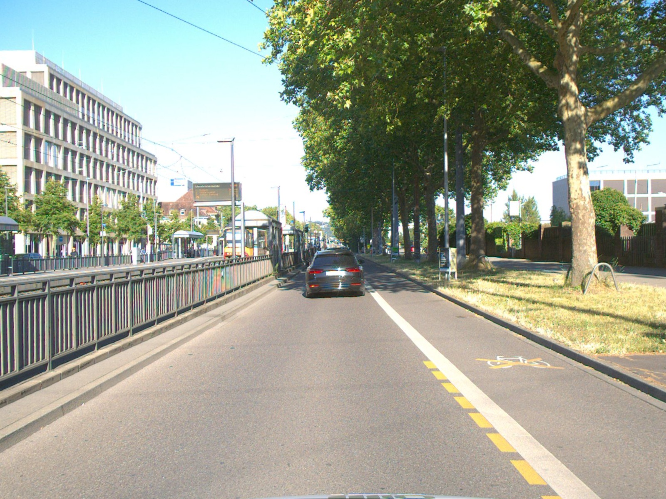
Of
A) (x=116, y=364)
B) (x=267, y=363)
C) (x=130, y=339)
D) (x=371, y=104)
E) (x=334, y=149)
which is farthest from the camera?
(x=334, y=149)

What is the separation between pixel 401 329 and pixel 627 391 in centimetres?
560

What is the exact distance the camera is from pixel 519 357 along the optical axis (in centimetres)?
940

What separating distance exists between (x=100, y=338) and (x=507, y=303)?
33.2 feet

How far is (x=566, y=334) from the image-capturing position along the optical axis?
426 inches

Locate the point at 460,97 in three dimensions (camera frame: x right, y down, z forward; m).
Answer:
(5.15, -5.83, 26.86)

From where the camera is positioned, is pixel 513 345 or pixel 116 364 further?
pixel 513 345

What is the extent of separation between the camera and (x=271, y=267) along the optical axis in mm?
30997

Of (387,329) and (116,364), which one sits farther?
(387,329)

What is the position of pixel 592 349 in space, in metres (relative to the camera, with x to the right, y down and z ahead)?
(3.56, 1.31, 9.15)

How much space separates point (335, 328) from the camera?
42.6ft

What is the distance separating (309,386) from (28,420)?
2.97 meters

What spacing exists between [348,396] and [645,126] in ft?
92.6

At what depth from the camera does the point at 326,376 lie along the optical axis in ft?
26.9

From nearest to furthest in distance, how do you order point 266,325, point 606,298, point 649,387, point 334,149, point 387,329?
point 649,387
point 387,329
point 266,325
point 606,298
point 334,149

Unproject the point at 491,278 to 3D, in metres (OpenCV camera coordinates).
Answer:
(5.93, 1.04, 25.07)

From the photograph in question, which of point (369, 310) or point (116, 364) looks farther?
point (369, 310)

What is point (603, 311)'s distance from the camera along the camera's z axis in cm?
1329

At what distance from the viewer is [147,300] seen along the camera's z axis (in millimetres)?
11028

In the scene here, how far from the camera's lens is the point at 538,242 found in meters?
50.0

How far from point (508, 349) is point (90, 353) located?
5990mm

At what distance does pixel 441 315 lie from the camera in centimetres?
1487

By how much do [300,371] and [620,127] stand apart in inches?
1092
